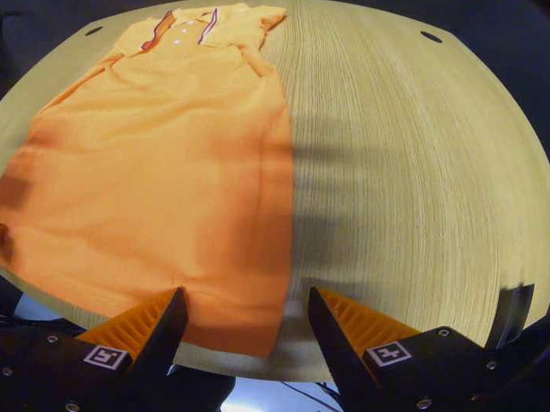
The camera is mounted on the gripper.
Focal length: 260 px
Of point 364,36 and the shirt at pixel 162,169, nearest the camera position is the shirt at pixel 162,169.
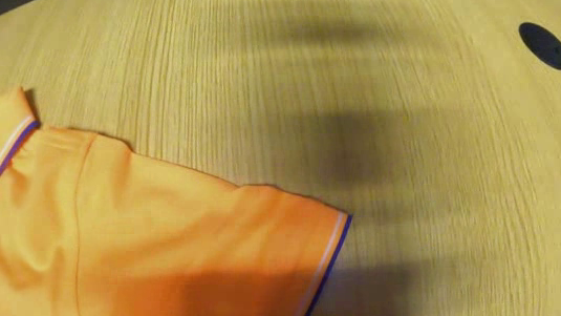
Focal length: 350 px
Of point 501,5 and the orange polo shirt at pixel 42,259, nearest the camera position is the orange polo shirt at pixel 42,259.
